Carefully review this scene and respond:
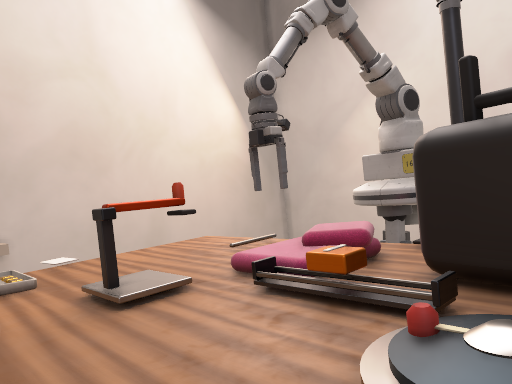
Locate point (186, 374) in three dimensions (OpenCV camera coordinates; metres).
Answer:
(-0.058, 0.151, 0.340)

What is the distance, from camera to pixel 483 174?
46.4 centimetres

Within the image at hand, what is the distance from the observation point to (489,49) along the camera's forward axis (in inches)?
70.23

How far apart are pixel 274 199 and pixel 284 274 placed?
2088 millimetres

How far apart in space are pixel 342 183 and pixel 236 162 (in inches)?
25.30

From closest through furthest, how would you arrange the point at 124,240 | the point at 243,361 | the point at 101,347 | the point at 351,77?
1. the point at 243,361
2. the point at 101,347
3. the point at 124,240
4. the point at 351,77

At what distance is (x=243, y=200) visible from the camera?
8.216 feet

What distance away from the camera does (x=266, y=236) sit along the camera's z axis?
108.5 centimetres

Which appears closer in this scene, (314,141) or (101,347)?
(101,347)

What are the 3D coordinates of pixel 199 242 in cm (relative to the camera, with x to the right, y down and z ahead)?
(-16.1, 14.4, 116.8)

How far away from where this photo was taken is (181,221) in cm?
219.7

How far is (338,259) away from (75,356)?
11.59 inches

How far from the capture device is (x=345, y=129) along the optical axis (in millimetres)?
2354

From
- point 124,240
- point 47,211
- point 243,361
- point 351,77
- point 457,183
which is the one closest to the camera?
point 243,361

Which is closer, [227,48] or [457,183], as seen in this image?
[457,183]

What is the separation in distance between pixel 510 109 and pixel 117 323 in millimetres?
1841

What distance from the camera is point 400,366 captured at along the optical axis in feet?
0.85

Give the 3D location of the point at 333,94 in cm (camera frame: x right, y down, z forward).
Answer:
(45.2, -56.8, 239.2)

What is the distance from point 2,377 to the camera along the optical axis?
373 millimetres

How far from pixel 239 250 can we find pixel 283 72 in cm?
44.4

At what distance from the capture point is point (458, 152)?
48.7 centimetres

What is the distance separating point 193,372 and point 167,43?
212.6cm

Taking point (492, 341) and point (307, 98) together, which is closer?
point (492, 341)
